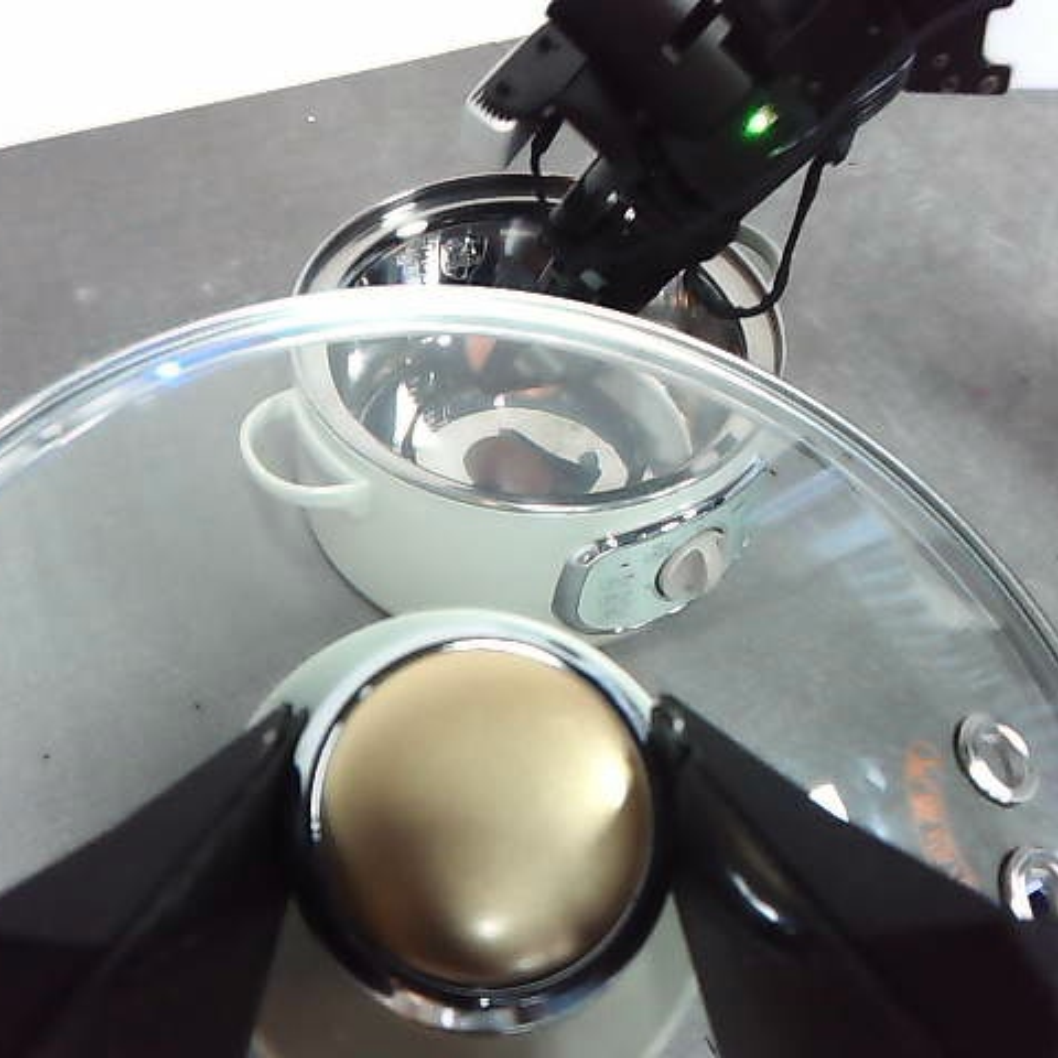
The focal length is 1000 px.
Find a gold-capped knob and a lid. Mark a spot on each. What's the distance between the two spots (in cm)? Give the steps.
Gold-capped knob: at (488, 792), depth ≈ 10.4 cm
Lid: at (87, 605), depth ≈ 52.6 cm
Gap in the image plane ≈ 20.6 cm
Depth gap = 52.6 − 10.4 = 42.2 cm
Straight-line distance = √(gap in the image plane² + depth gap²) = √(20.6² + 42.2²) = 47.0 cm
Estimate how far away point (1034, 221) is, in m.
0.76
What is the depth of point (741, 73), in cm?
33.6
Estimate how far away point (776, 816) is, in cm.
9.6
